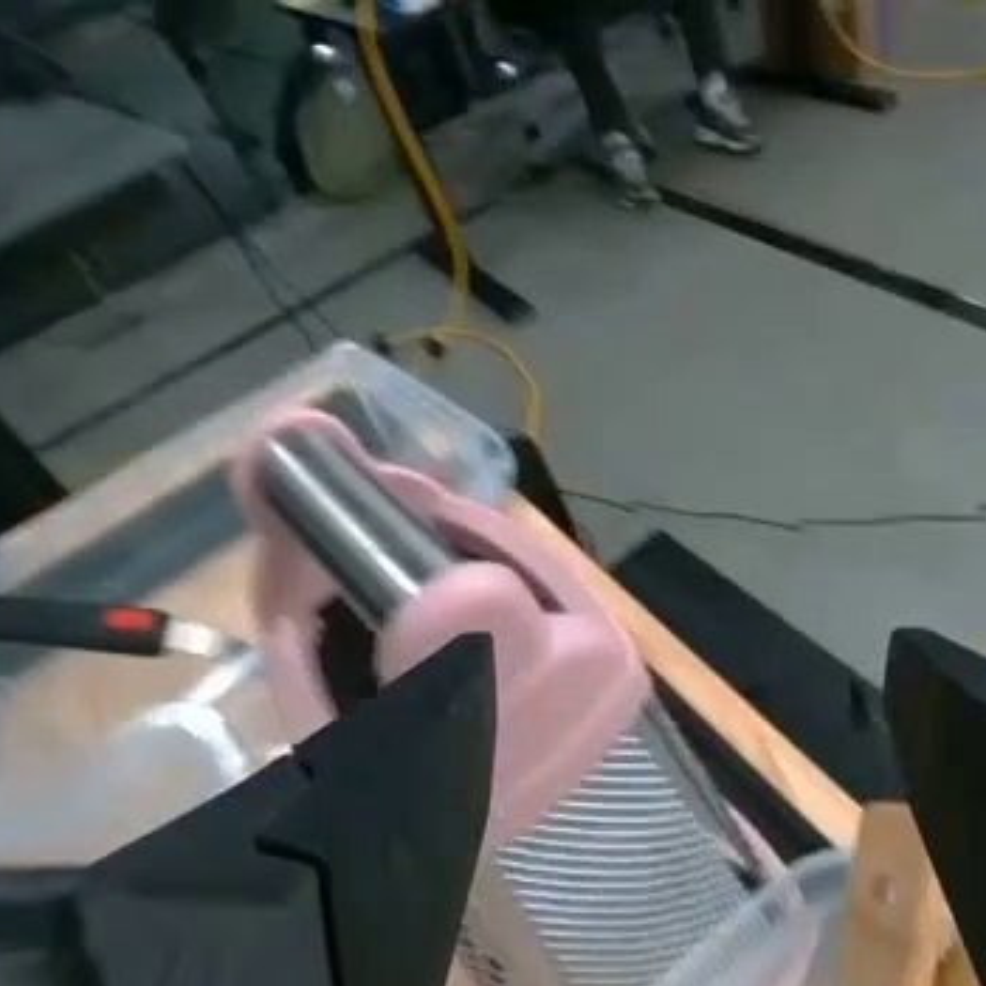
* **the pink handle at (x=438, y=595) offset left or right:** left by 4.7 centimeters
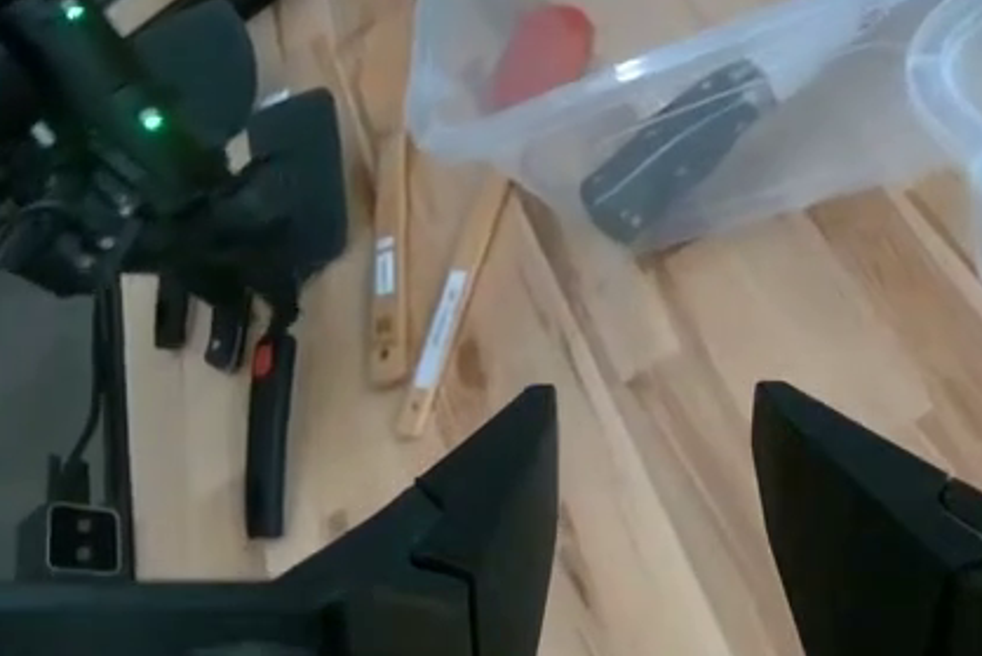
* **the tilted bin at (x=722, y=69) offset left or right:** right by 3.5 centimeters
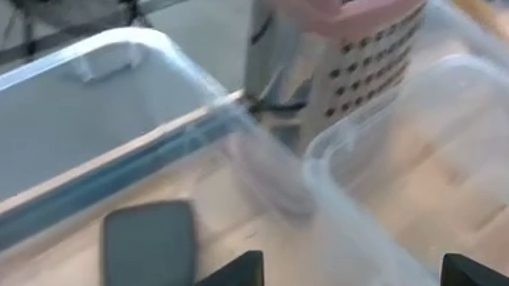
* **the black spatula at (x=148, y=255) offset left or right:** left by 14.6 centimeters
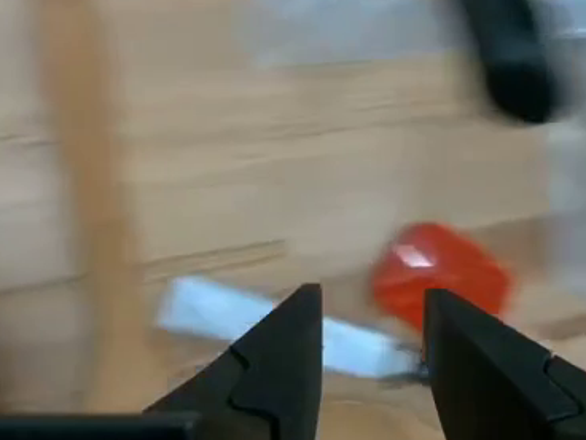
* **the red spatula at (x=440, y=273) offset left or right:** right by 6.1 centimeters
